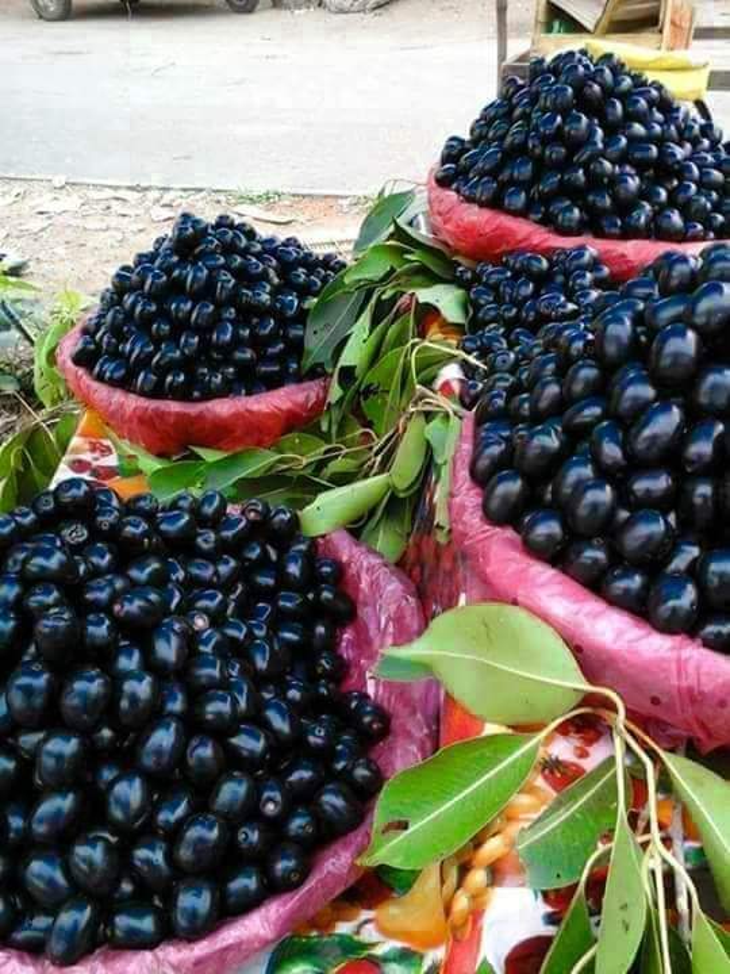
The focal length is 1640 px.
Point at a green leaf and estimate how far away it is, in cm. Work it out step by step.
Location: (496, 663)
Endpoints: (388, 650), (588, 687)
Apparent span = sqrt((588 - 388)^2 + (687 - 650)^2) = 203 px
Physical span ≈ 9.4 cm
Depth = focal length * physical span / apparent span = 1640 * 9.4 / 203 = 75.9 cm
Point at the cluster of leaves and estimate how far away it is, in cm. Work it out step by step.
Location: (361, 397)
Endpoints: (294, 505), (440, 250)
Apparent span = sqrt((440 - 294)^2 + (505 - 250)^2) = 294 px
Physical span ≈ 20.3 cm
Depth = focal length * physical span / apparent span = 1640 * 20.3 / 294 = 113.2 cm
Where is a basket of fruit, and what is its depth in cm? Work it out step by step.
Location: (202, 341)
Endpoints: (85, 403), (342, 265)
Apparent span = sqrt((342 - 85)^2 + (403 - 265)^2) = 292 px
Physical span ≈ 21.1 cm
Depth = focal length * physical span / apparent span = 1640 * 21.1 / 292 = 118.5 cm
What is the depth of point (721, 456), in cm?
77.7
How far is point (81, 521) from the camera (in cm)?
91.2
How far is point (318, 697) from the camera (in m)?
0.922
